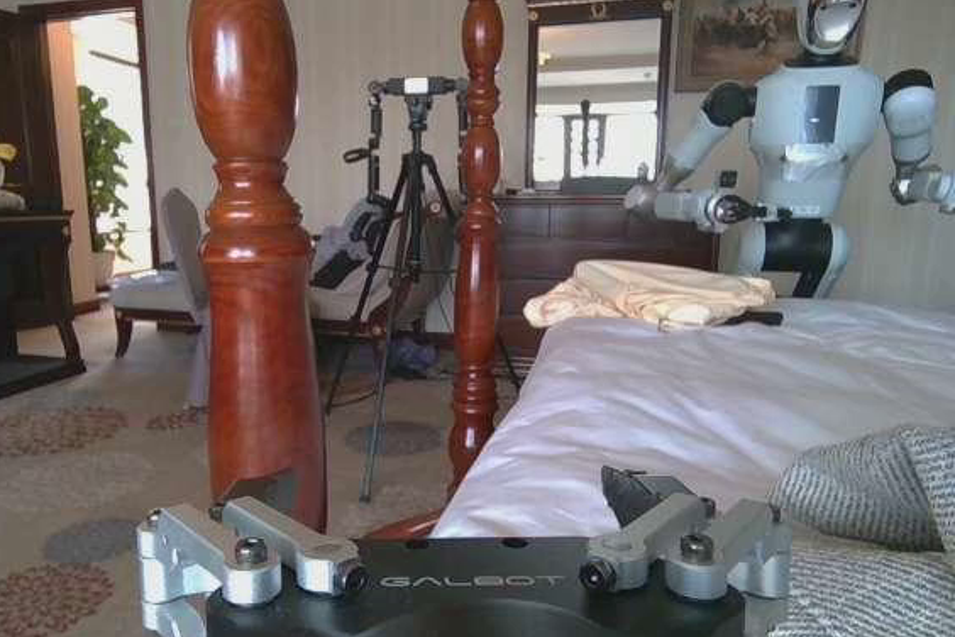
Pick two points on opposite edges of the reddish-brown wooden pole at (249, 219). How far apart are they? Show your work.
Real size ≈ 6.8 cm
Endpoints: (209, 222), (300, 217)
Apparent size = √((300 - 209)² + (222 - 217)²) = 91 px
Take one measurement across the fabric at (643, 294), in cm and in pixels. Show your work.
Real size ≈ 47.2 cm
Endpoints: (546, 293), (774, 296)
Apparent size = √((774 - 546)² + (296 - 293)²) = 228 px
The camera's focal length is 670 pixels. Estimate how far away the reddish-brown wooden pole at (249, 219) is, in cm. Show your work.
Depth = focal length × real size / apparent size = 670 × 6.8 / 91 = 50.1 cm
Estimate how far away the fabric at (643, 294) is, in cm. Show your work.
Depth = focal length × real size / apparent size = 670 × 47.2 / 228 = 138.7 cm
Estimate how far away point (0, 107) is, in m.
4.125
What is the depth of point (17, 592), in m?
1.474
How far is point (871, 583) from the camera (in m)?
0.358
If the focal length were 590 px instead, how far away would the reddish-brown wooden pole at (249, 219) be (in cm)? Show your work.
Depth = focal length × real size / apparent size = 590 × 6.8 / 91 = 44.1 cm
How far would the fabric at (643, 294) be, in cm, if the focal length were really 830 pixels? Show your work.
Depth = focal length × real size / apparent size = 830 × 47.2 / 228 = 171.8 cm
